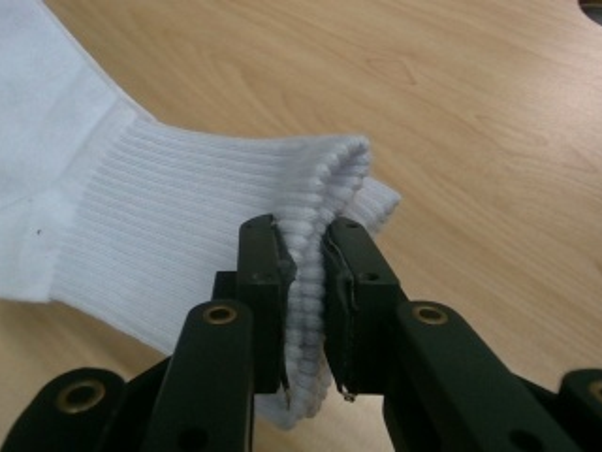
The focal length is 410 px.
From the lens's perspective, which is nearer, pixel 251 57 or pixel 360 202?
pixel 360 202

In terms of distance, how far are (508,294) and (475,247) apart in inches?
0.95

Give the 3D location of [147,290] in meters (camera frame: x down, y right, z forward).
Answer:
(0.019, -0.045, 0.117)

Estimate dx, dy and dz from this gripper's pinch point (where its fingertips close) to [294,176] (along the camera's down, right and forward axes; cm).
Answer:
(-2.1, 0.0, 1.1)

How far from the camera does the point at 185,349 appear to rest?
0.199ft

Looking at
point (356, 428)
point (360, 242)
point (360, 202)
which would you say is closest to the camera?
point (360, 242)

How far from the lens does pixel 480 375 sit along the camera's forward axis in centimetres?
5.9

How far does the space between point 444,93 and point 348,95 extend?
0.053 meters

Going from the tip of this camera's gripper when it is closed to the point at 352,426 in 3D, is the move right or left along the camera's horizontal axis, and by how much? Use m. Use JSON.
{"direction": "right", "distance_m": 0.021}

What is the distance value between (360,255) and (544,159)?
17.4cm

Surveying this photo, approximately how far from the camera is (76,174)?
153mm

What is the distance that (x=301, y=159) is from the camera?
0.129 metres

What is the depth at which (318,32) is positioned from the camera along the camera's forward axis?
0.253 m

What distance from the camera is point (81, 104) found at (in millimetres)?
167

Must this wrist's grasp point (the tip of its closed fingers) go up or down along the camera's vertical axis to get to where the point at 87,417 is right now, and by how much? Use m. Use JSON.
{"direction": "down", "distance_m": 0.018}

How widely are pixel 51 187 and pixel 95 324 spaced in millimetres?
61

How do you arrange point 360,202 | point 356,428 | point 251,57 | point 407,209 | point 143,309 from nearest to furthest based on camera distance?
point 143,309 → point 360,202 → point 356,428 → point 407,209 → point 251,57

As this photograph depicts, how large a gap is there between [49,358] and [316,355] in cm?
13.1

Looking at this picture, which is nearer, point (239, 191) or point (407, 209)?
point (239, 191)

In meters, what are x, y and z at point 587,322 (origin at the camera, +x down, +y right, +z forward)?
(0.040, 0.118, 0.180)

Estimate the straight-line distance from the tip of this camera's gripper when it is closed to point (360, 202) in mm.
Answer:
35

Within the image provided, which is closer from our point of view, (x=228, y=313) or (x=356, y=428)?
(x=228, y=313)

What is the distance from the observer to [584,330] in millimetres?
179

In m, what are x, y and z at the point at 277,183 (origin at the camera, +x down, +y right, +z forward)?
(-0.013, -0.008, 0.128)

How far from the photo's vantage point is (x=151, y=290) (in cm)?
11.7

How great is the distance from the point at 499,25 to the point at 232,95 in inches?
6.69

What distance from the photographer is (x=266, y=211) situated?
12.3cm
